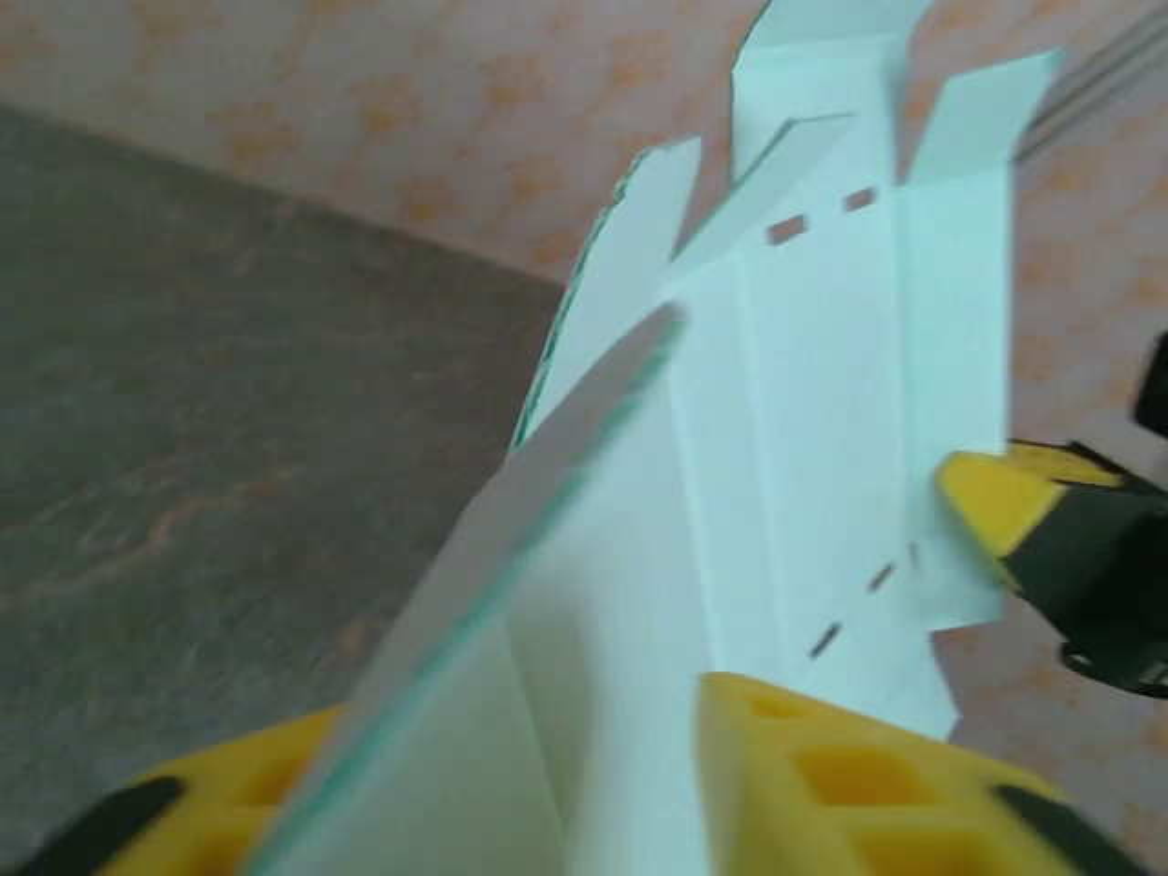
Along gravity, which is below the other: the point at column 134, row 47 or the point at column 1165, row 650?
the point at column 134, row 47
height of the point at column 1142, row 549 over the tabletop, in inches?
13.0 inches
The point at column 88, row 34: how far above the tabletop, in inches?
2.3 inches
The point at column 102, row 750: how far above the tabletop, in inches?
0.0 inches
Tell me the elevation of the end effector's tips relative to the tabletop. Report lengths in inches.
11.8 inches
